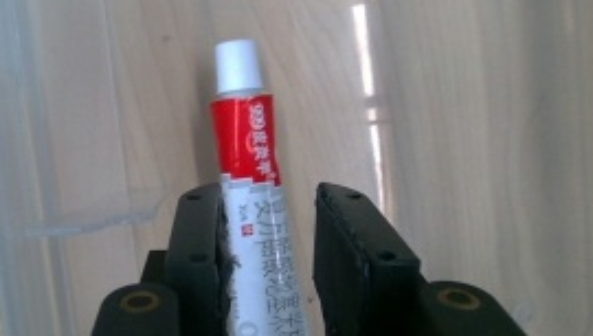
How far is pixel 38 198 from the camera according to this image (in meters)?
0.15

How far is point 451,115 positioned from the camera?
0.19m

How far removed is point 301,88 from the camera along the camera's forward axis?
173 millimetres

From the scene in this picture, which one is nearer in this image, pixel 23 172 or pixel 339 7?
pixel 23 172

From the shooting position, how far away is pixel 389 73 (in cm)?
18.0

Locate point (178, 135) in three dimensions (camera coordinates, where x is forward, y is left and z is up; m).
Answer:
(0.165, 0.041, 0.012)

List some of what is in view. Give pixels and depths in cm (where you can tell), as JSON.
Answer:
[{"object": "clear plastic box", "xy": [18, 157]}, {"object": "red-and-white tube", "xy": [255, 255], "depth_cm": 15.2}]

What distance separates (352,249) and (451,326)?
2.0 centimetres

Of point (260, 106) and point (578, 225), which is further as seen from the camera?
point (578, 225)

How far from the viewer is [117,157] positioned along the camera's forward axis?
0.16 m

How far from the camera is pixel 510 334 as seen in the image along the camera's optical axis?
66 millimetres

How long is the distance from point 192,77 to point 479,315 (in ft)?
0.41

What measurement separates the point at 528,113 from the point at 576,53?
0.03 m

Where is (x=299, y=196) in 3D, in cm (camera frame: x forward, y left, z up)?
(17.5, -0.1, -1.0)

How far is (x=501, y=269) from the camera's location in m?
0.19

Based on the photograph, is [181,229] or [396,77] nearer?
[181,229]

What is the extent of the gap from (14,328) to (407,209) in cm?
14.8

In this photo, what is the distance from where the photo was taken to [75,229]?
0.16 m
